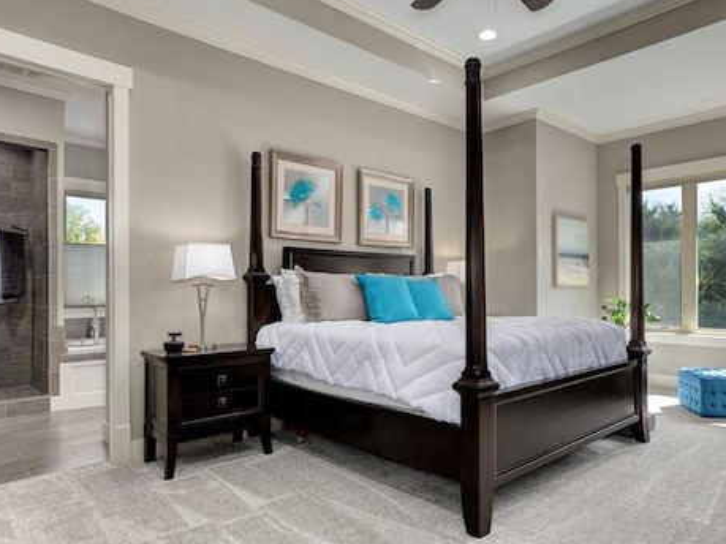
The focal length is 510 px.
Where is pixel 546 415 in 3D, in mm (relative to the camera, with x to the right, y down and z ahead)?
(1011, 788, 2721)

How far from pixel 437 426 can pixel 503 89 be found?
12.2 feet

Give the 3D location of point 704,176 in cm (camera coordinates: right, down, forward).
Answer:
(375, -105, 535)

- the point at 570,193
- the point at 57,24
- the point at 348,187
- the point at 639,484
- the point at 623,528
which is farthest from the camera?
the point at 570,193

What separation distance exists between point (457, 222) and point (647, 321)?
2.52 metres

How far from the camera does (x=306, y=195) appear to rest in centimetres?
448

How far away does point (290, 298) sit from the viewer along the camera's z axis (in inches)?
158

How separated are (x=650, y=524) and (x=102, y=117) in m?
6.35

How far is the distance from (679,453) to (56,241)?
5.78 meters

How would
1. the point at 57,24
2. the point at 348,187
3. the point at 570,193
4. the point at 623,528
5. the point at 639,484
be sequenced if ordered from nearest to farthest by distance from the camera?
the point at 623,528
the point at 639,484
the point at 57,24
the point at 348,187
the point at 570,193

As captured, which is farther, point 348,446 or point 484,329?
point 348,446

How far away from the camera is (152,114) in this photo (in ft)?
12.2

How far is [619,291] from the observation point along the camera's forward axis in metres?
5.99

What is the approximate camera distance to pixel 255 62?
4243mm

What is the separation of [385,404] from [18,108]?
473 centimetres

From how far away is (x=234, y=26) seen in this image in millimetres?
3889

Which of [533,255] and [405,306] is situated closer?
[405,306]

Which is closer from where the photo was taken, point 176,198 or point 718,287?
point 176,198

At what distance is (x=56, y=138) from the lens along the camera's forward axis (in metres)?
5.44

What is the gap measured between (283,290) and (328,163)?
4.21ft

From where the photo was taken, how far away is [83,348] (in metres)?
5.71

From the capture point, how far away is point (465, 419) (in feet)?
7.63

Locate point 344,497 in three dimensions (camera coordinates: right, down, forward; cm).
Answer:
(-10, 121, 275)
